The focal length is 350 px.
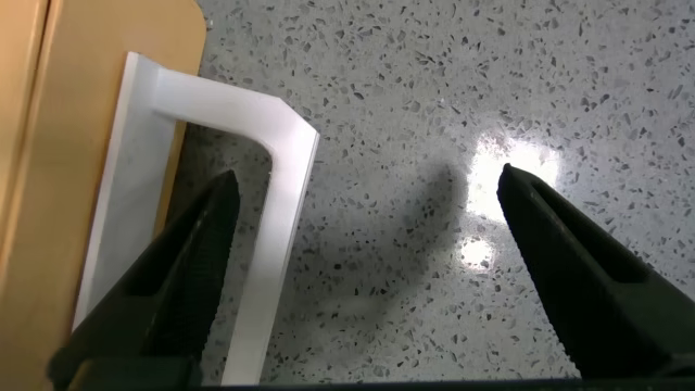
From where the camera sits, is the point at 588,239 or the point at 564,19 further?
the point at 564,19

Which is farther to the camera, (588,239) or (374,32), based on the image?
(374,32)

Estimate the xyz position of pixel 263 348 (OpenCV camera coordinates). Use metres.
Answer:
(-0.027, 0.053, 0.121)

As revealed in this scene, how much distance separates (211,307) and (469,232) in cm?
10.9

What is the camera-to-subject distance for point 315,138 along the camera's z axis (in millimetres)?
112

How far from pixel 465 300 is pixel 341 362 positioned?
0.063m

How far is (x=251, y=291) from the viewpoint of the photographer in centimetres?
11.8

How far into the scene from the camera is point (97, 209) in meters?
0.103

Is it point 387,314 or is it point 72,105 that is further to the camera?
point 387,314

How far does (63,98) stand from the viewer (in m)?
0.084

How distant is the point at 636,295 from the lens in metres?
0.076

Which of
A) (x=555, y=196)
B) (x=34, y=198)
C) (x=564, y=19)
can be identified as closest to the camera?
(x=34, y=198)

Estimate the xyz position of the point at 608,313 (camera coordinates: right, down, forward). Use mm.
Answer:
(60, 27, 78)

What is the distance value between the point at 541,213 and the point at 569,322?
0.030m

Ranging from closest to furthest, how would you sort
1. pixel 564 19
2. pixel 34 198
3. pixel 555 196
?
pixel 34 198
pixel 555 196
pixel 564 19

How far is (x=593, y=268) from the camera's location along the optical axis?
8.3 cm

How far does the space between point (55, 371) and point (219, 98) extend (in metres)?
0.078

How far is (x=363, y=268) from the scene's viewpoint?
15.6cm

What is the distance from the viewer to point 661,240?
0.498ft

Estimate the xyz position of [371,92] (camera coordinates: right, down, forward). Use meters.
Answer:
(0.013, -0.043, 0.150)

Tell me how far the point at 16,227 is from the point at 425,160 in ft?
0.442

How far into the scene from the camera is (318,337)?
159 mm

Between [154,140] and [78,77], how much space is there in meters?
0.032
